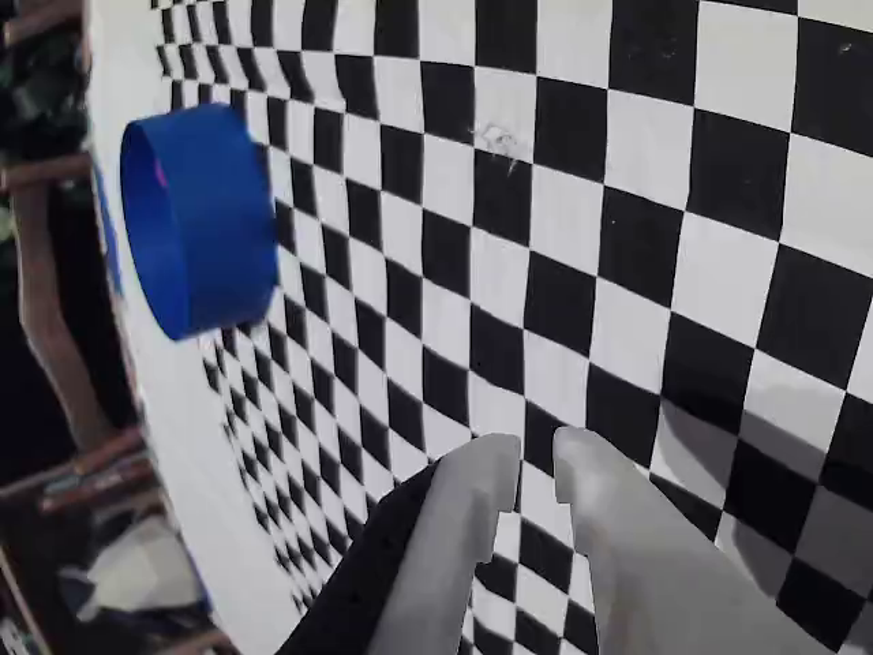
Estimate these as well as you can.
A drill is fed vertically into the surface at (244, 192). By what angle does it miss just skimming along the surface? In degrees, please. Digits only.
0

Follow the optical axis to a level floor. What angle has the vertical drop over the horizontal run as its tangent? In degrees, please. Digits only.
33

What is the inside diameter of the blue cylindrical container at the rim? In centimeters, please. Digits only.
9.9

